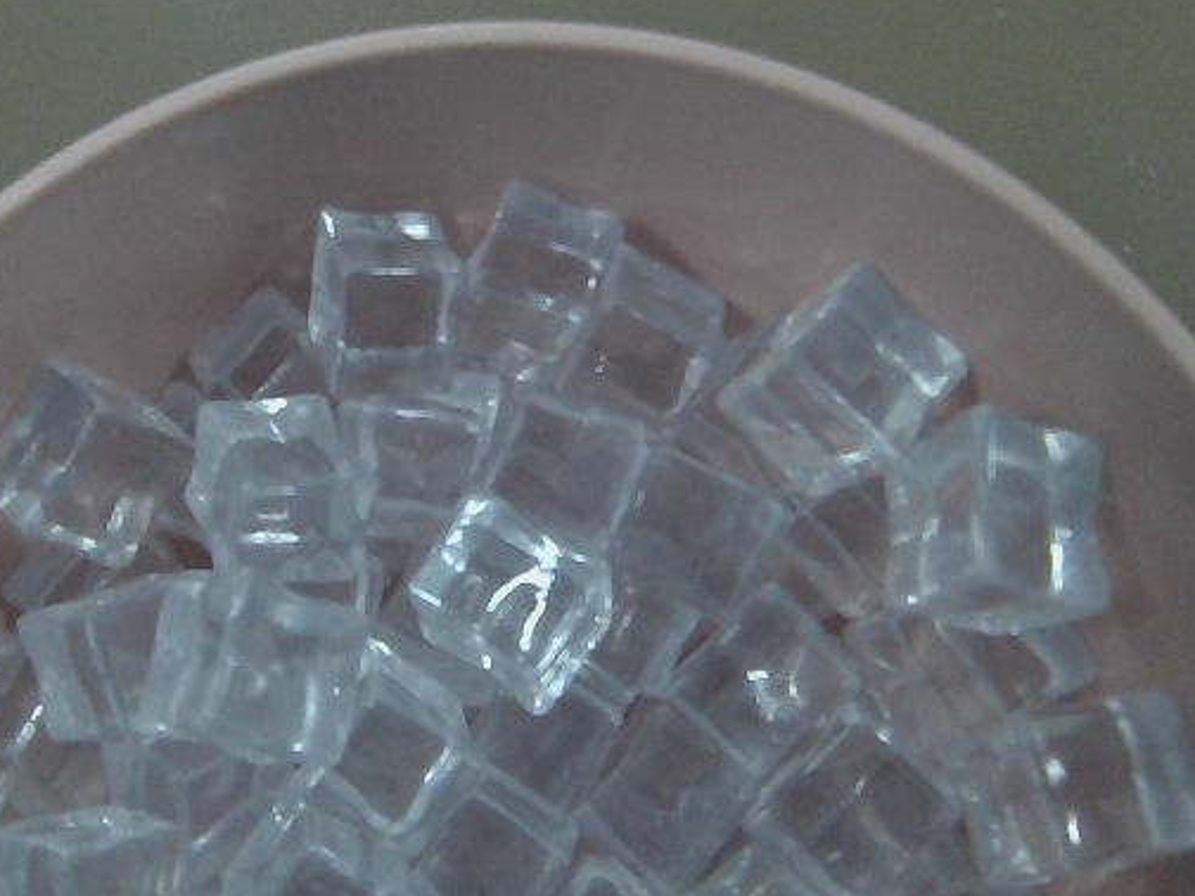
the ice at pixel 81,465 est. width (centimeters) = 2.5
